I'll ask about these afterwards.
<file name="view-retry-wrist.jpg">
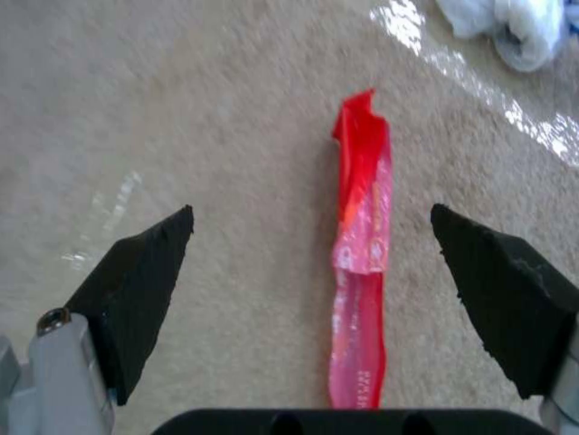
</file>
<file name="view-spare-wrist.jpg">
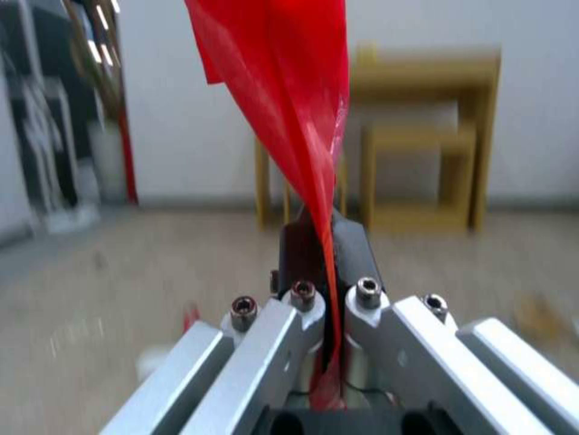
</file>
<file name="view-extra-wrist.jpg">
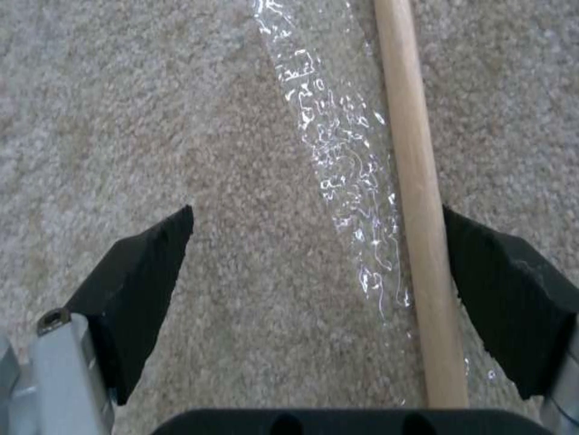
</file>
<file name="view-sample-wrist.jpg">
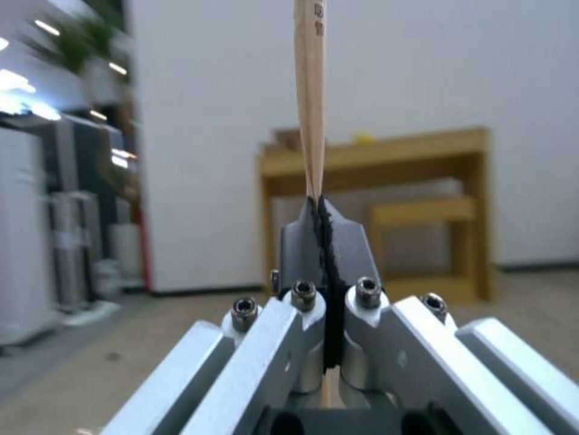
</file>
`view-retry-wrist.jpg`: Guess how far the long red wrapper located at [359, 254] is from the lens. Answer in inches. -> 9.2
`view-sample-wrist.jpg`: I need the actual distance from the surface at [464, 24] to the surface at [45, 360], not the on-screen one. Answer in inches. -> 121.1
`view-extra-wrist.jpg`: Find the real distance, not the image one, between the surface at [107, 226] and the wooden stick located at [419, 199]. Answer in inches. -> 5.1
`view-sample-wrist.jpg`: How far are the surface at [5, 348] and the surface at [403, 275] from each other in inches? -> 102.9
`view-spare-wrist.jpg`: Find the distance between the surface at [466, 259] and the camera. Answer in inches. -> 62.3
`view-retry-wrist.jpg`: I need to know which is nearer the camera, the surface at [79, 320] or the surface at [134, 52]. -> surface at [79, 320]
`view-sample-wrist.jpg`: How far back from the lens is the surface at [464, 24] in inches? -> 79.5
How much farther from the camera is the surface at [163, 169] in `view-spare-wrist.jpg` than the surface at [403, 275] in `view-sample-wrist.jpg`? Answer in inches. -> 15.4
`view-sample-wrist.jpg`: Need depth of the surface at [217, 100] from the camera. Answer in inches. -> 89.3
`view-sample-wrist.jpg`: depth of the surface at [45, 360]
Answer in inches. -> 65.3
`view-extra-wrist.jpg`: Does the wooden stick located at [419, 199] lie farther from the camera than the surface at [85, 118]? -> No
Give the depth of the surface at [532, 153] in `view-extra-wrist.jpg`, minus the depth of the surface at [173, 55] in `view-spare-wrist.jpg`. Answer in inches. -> -79.8
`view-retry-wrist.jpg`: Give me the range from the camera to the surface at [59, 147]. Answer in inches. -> 10.3
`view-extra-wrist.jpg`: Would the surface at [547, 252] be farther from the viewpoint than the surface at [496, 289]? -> Yes
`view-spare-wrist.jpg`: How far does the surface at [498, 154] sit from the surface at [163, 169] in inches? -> 96.7
